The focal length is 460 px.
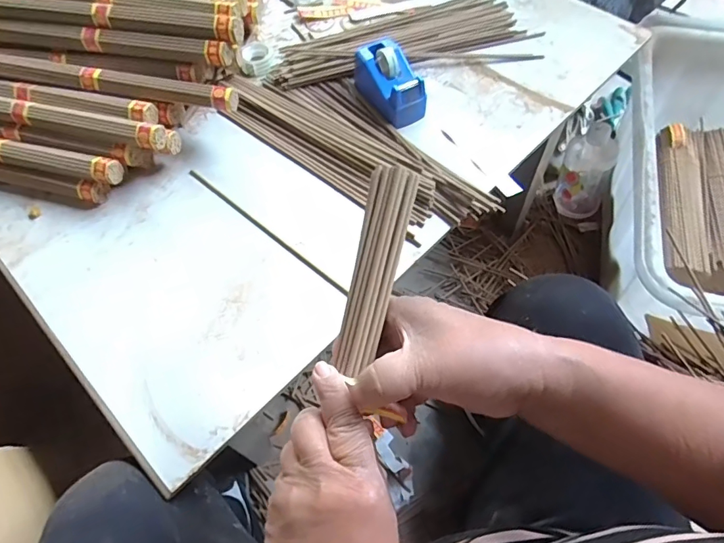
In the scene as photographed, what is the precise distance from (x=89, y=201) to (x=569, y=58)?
2.035 ft

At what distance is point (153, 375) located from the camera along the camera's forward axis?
1.374 feet

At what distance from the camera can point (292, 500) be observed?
231 millimetres

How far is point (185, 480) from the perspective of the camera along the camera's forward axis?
37.7 centimetres

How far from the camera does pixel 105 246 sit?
48.9 centimetres

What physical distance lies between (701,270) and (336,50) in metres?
0.65

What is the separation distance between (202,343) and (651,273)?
53.6cm

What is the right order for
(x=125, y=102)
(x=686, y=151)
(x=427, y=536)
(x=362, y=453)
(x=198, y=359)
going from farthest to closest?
(x=686, y=151) → (x=427, y=536) → (x=125, y=102) → (x=198, y=359) → (x=362, y=453)

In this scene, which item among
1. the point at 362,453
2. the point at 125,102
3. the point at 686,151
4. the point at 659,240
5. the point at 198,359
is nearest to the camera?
the point at 362,453

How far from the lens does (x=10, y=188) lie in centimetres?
52.1

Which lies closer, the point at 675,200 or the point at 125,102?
the point at 125,102

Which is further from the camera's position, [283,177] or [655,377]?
[283,177]

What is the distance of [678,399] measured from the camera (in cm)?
24.3

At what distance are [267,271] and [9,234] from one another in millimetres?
294

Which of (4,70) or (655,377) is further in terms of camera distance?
(4,70)

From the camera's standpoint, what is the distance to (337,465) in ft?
0.77

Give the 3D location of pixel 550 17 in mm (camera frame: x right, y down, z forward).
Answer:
(260, -352, 645)

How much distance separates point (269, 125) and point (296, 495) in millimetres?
442

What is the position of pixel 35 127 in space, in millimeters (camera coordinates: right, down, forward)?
(-365, -160, 505)

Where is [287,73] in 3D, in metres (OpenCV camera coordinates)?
(-0.095, -0.252, 0.585)

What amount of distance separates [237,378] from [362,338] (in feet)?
0.63

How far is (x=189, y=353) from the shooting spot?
1.407 ft

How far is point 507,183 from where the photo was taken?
51.0cm
